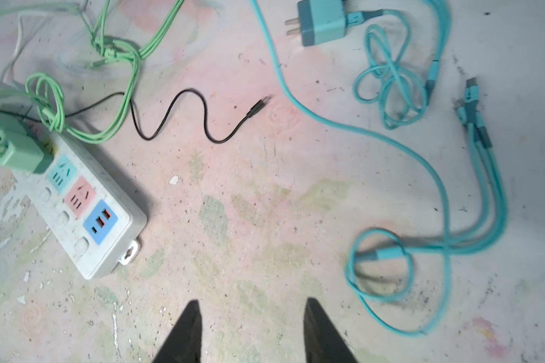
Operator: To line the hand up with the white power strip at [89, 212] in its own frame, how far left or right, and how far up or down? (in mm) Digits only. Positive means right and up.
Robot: [-172, -98]
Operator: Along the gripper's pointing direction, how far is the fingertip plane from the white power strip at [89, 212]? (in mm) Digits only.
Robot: 182
